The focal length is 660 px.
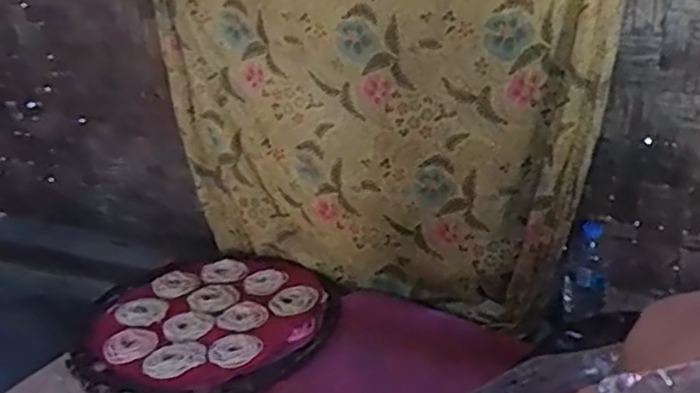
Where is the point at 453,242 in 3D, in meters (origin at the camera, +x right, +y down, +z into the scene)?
(0.172, 0.076, 1.083)

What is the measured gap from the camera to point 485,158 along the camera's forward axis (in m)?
1.00

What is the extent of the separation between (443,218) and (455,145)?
0.13 metres

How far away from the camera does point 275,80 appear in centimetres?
116.0

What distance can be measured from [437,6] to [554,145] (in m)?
0.26

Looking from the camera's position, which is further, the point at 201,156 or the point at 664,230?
the point at 201,156

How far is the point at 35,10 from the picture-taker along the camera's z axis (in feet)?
5.80

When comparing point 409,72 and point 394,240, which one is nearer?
point 409,72

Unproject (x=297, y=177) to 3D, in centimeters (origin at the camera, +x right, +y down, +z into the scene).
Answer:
(-9.5, -3.5, 120.9)

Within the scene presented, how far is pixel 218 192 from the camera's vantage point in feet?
4.39

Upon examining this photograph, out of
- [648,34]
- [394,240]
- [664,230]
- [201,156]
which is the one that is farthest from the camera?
[201,156]

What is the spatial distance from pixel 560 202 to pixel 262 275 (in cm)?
55.5

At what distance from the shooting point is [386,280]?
1197 millimetres

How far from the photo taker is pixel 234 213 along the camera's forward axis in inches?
52.08

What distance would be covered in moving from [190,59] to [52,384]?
24.53 inches

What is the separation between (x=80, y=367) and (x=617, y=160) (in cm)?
88.6

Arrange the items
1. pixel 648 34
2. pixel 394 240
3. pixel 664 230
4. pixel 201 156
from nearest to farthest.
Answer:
pixel 648 34
pixel 664 230
pixel 394 240
pixel 201 156

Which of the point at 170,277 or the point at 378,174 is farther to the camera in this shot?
the point at 170,277

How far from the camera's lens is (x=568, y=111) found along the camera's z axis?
2.986ft

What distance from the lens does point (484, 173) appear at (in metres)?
1.02

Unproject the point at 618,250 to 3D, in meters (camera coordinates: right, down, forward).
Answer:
(0.442, 0.090, 1.068)

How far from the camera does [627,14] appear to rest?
91.6cm

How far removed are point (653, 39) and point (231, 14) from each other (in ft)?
2.30
